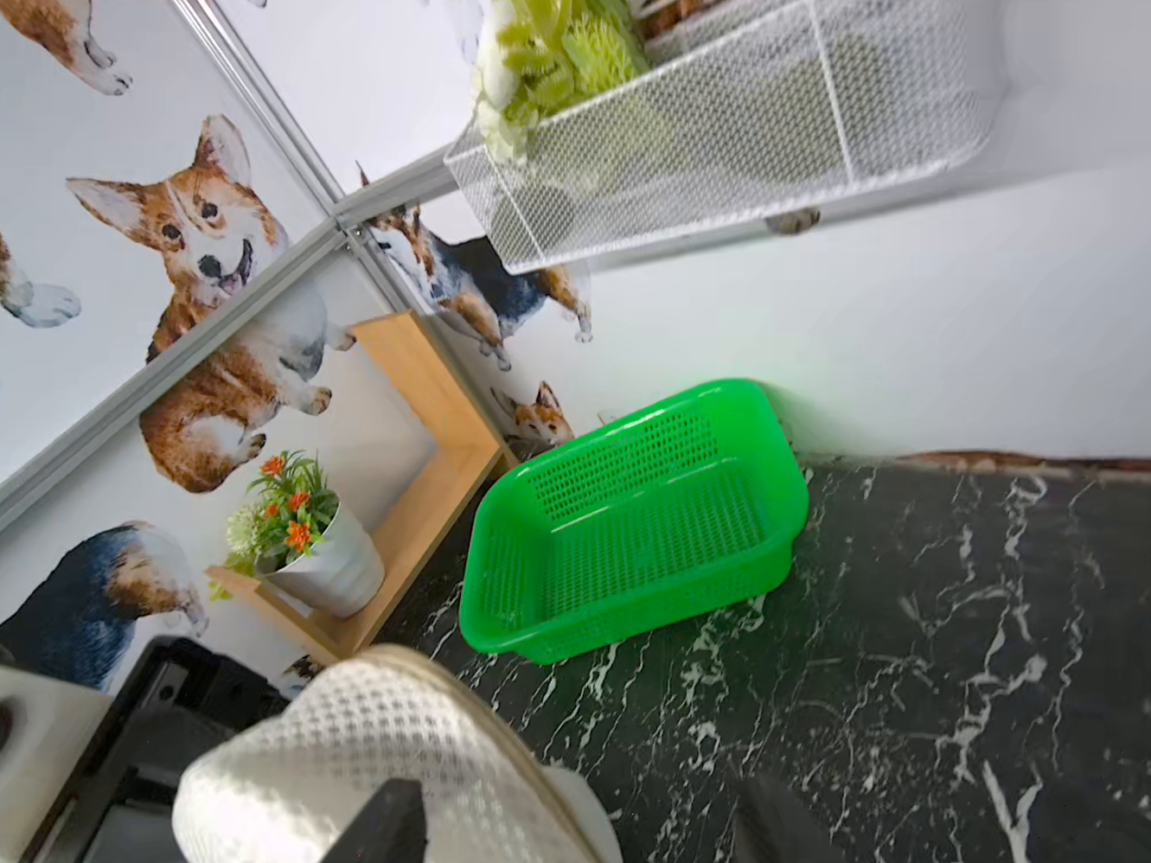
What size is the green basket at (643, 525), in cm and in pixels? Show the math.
Actual size ≈ 38.3 cm
Edge pixels: (466, 576), (799, 467)
Apparent size = √((799 - 466)² + (576 - 467)²) = 350 px
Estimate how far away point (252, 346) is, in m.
0.778
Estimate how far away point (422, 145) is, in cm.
69.3
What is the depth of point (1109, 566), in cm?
46.0
